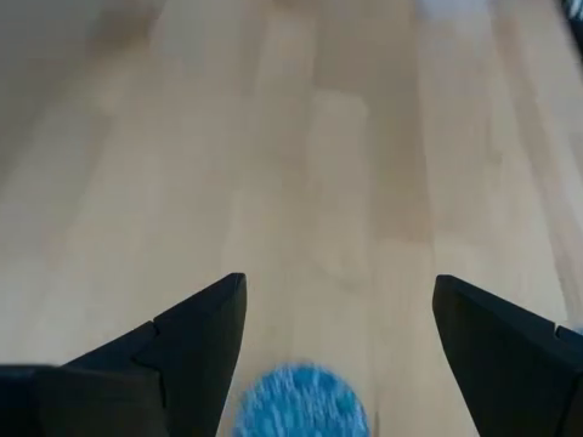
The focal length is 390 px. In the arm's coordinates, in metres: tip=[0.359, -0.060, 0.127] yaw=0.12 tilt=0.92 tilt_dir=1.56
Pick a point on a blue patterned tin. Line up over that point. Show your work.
Blue patterned tin: pixel (299, 401)
Spot straight below the gripper: (289, 365)
Gap right in the picture: about 0.005 m
Gap up in the picture: about -0.016 m
Picture right, in the arm's axes = (cos(yaw), sin(yaw)) = (cos(0.12), sin(0.12)) = (0.993, 0.120)
Picture up, in the arm's axes = (-sin(yaw), cos(yaw)) = (-0.120, 0.993)
Move = gap right * picture right + gap up * picture up = 0.005 * (0.993, 0.120) + (-0.016) * (-0.120, 0.993) = (0.007, -0.015) m
Target = tip + move = (0.359, -0.060) + (0.007, -0.015) = (0.366, -0.075) m
Distance to move = sqrt(0.007^2 + (-0.015)^2) = 0.017 m
Lined up before the move (within 0.02 m)? 0.017 < 0.02, so yes
